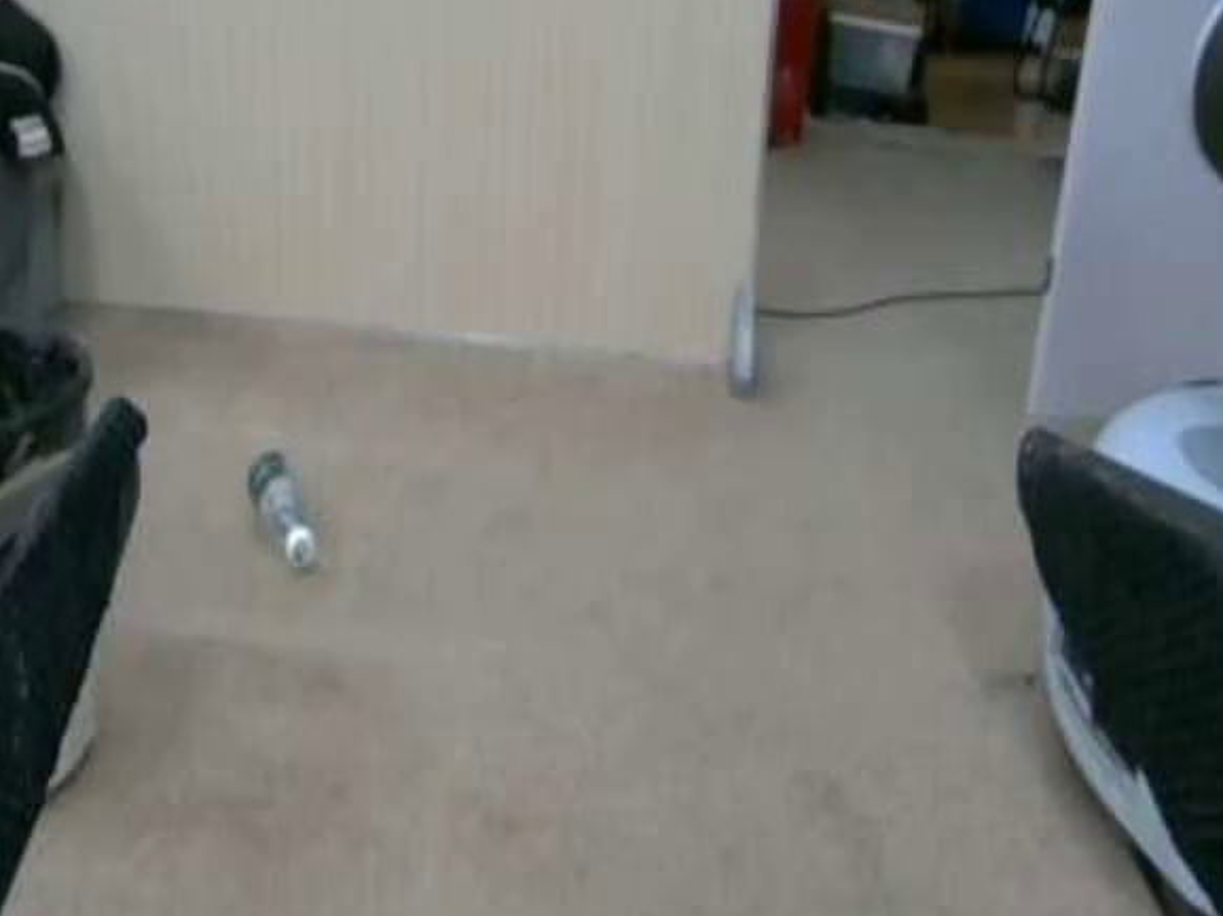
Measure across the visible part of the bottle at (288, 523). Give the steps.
Actual span ≈ 13.8 cm
Edges: (261, 456), (307, 570)
Span in pixels = √((307 - 261)² + (570 - 456)²) = 123 px
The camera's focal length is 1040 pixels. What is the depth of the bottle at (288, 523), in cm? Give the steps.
Depth = focal length × actual span / span in pixels = 1040 × 13.8 / 123 = 116.7 cm
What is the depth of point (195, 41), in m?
1.747
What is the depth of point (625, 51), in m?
1.674
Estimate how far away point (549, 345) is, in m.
1.814
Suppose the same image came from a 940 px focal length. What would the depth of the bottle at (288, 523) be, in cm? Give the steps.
Depth = focal length × actual span / span in pixels = 940 × 13.8 / 123 = 105.5 cm
